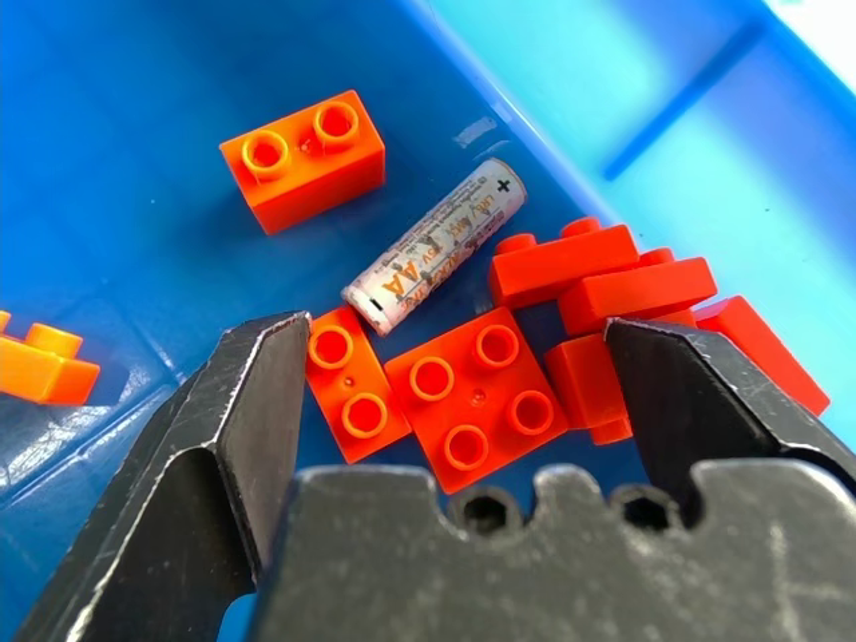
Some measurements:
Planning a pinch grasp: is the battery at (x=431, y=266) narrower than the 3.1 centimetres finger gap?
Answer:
yes
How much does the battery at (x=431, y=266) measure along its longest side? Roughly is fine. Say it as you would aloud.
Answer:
five centimetres
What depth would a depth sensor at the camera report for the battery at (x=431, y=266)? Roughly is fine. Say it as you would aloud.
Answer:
eleven centimetres
